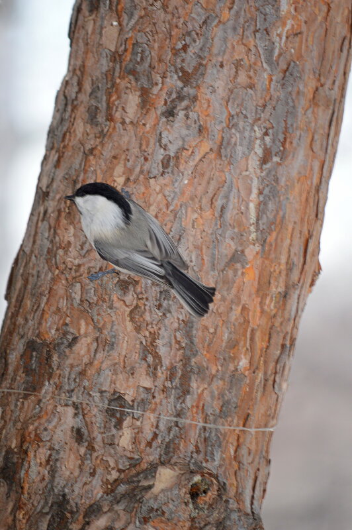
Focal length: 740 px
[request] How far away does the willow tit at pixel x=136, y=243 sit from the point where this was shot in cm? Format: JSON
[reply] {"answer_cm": 46}
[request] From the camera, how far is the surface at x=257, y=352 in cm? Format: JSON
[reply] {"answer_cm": 46}
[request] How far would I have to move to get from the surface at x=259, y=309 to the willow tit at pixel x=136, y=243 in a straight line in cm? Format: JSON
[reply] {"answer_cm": 9}
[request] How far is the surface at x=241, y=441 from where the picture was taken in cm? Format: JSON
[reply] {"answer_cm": 46}
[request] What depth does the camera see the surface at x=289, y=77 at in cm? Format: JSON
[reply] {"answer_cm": 47}
